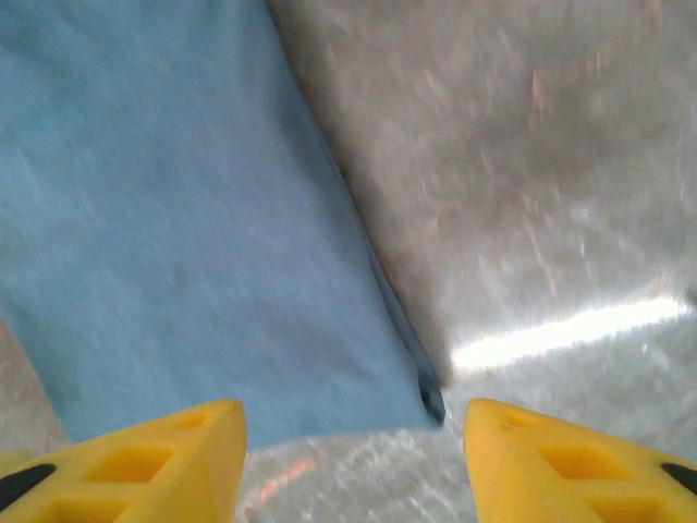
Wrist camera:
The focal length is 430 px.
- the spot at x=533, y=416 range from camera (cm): 7.9
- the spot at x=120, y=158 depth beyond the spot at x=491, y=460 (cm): 10.4
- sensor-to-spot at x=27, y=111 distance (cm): 18.7
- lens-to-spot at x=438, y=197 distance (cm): 13.9
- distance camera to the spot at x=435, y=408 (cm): 16.8
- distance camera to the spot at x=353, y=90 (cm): 13.6
